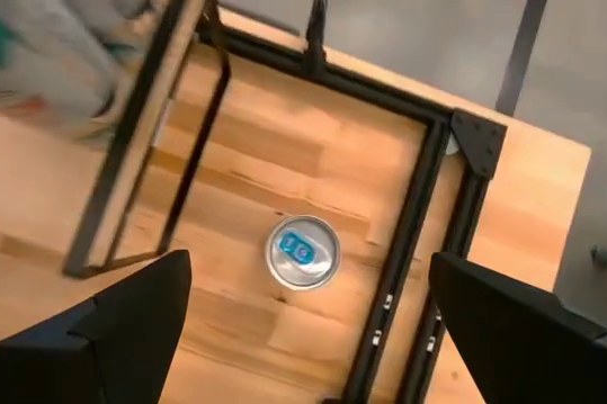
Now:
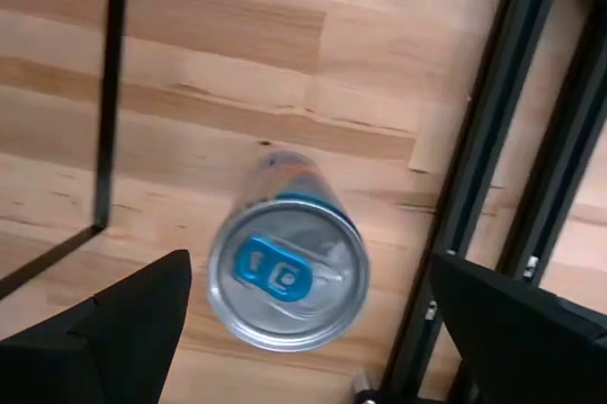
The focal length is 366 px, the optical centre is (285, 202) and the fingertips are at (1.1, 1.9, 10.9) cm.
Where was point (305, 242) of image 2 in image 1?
[315, 237]
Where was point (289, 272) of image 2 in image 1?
[305, 250]
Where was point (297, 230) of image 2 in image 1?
[312, 232]
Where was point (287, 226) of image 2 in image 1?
[307, 229]
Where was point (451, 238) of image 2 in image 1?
[389, 285]
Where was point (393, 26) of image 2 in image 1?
[360, 159]
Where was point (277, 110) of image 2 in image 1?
[290, 195]
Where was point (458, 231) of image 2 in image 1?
[395, 282]
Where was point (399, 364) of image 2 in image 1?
[353, 379]
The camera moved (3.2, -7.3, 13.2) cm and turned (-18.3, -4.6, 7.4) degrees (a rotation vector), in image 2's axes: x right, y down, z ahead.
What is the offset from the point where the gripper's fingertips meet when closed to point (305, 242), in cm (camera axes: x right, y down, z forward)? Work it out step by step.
Match in image 1: (315, 237)
Lens distortion: small
Without the rotation = (315, 237) rotated by (18.3, 4.6, -7.4) degrees = (343, 112)
Disparity in y = 112 - 242 = -130 px
Pixels from centre = 112 - 202 = -90 px
Depth = (focal length * move down - pixels from centre * move ahead) / disparity = (366 * (-7.3) - (-90) * 13.2) / (-130) = (-2671.8 - (-1188)) / (-130) = -1483.8 / (-130) = 11.4 cm
Right of the camera = (x - centre x) * depth / focal length = (305 - 285) * 11.4 / 366 = 0.6 cm
Down from the camera = (y - centre y) * depth / focal length = (242 - 202) * 11.4 / 366 = 1.2 cm
From the fingertips = (right, down, depth) - fingertips = (0.6, 1.2, 11.4) - (1.1, 1.9, 10.9) = (-0.5, -0.7, 0.5) cm
Between the fingers? maybe
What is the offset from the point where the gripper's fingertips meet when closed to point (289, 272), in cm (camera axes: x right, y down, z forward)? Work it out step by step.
Match in image 1: (305, 250)
Lens distortion: small
Without the rotation = (305, 250) rotated by (18.3, 4.6, -7.4) degrees = (334, 127)
Disparity in y = 127 - 272 = -145 px
Pixels from centre = 127 - 202 = -75 px
Depth = (focal length * move down - pixels from centre * move ahead) / disparity = (366 * (-7.3) - (-75) * 13.2) / (-145) = (-2671.8 - (-990)) / (-145) = -1681.8 / (-145) = 11.6 cm
Right of the camera = (x - centre x) * depth / focal length = (289 - 285) * 11.6 / 366 = 0.1 cm
Down from the camera = (y - centre y) * depth / focal length = (272 - 202) * 11.6 / 366 = 2.2 cm
From the fingertips = (right, down, depth) - fingertips = (0.1, 2.2, 11.6) - (1.1, 1.9, 10.9) = (-1.0, 0.3, 0.7) cm
Between the fingers? yes
